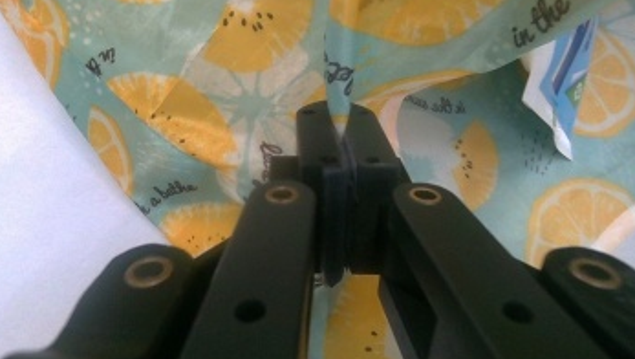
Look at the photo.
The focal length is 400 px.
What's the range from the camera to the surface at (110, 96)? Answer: 12cm
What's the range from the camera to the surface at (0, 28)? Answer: 14cm
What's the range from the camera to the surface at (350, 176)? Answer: 9cm
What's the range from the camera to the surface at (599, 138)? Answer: 15cm
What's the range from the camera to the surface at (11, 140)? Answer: 13cm
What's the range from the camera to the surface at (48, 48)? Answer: 12cm
